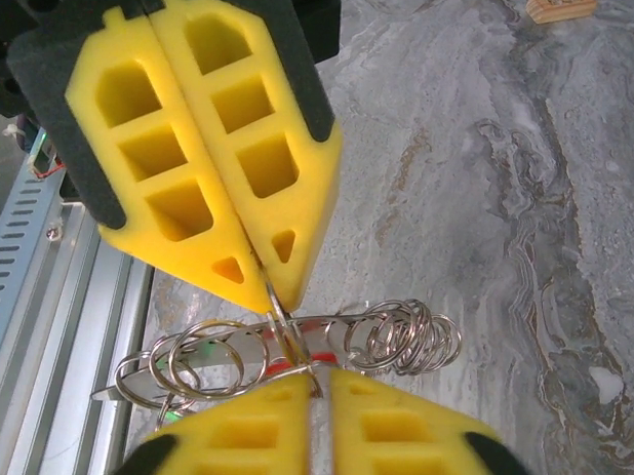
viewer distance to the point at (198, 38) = 7.6 cm
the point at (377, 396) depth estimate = 7.6 cm
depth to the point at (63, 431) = 24.1 cm
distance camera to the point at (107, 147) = 7.3 cm
